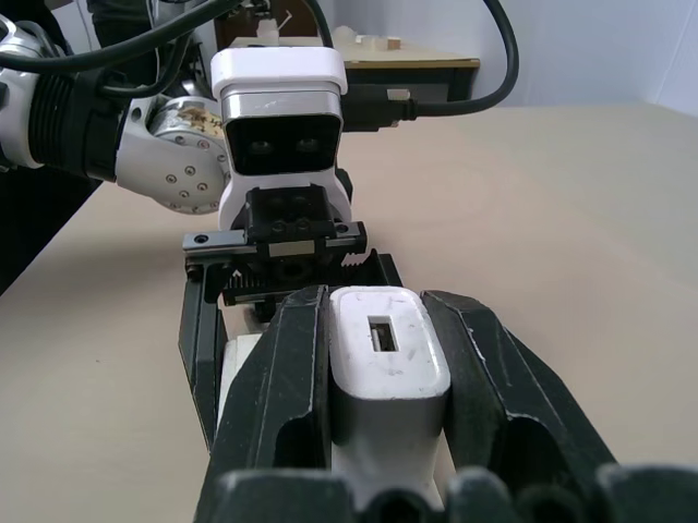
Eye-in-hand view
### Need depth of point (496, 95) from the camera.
18.3 centimeters.

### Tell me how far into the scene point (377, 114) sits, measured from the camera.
It's roughly 16.9 centimeters from the lens.

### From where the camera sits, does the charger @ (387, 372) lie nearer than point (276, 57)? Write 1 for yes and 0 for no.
1

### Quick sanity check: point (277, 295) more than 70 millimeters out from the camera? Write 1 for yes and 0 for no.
1

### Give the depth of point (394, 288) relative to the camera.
Estimated at 10.1 centimeters.

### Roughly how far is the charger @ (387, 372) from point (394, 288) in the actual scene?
roughly 2.8 centimeters

